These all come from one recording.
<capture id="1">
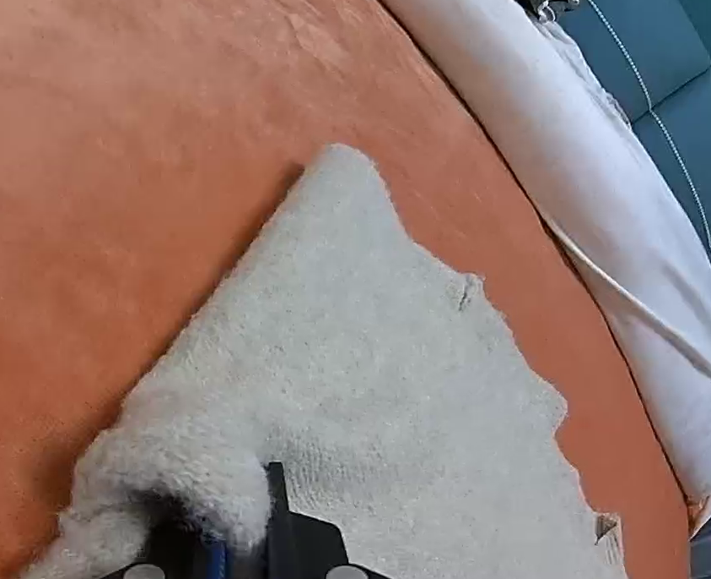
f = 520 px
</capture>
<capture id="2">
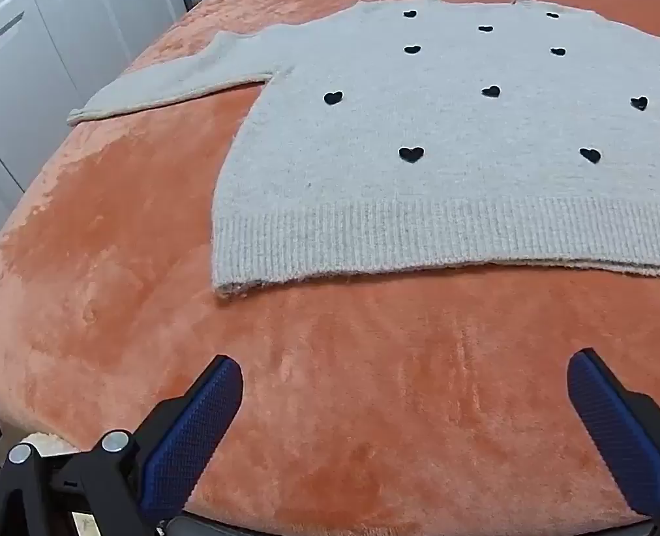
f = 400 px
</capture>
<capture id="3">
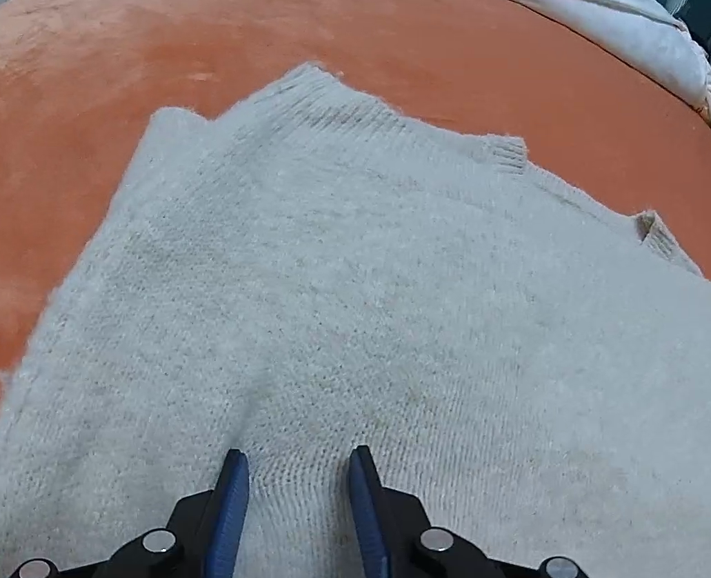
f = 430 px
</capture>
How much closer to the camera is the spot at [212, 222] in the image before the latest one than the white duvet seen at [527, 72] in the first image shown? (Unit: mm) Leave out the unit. 300
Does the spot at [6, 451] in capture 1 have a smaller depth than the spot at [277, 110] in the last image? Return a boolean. True
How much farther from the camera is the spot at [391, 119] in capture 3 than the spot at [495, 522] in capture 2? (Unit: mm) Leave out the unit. 58
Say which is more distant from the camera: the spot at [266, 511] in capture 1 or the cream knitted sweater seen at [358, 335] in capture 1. cream knitted sweater seen at [358, 335] in capture 1
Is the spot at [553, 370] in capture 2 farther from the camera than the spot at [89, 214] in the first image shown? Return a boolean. True
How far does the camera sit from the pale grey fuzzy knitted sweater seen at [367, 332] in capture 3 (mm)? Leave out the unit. 155
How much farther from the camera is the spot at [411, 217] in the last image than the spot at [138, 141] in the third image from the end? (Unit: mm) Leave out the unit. 30
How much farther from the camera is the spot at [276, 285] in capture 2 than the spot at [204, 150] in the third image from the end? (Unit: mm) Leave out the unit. 92
